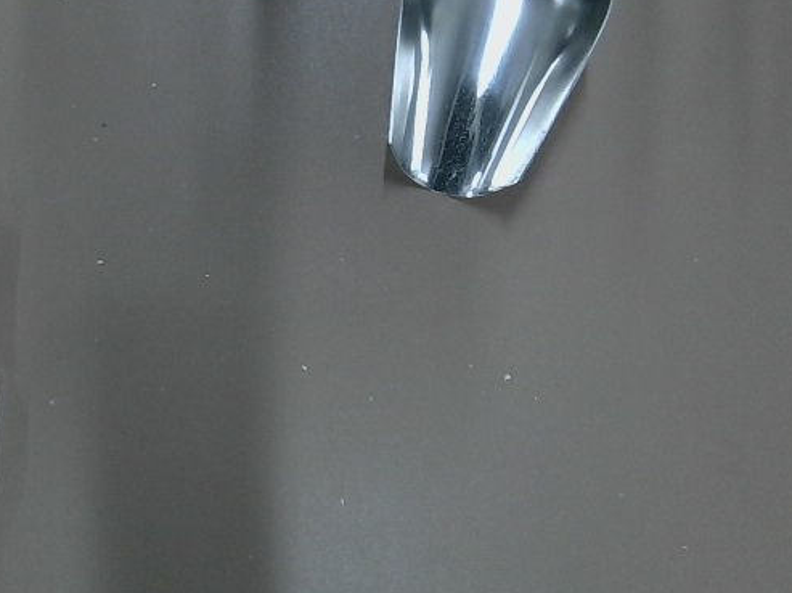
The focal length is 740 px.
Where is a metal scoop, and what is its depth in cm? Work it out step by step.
Position in the image: (502, 29)
Edges: (400, 3), (586, 65)
Apparent size = sqrt((586 - 400)^2 + (65 - 3)^2) = 196 px
Actual size ≈ 9.4 cm
Distance from the camera = focal length * actual size / apparent size = 740 * 9.4 / 196 = 35.5 cm
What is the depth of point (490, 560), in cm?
37.1
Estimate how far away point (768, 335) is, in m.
0.374
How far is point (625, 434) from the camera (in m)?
0.373
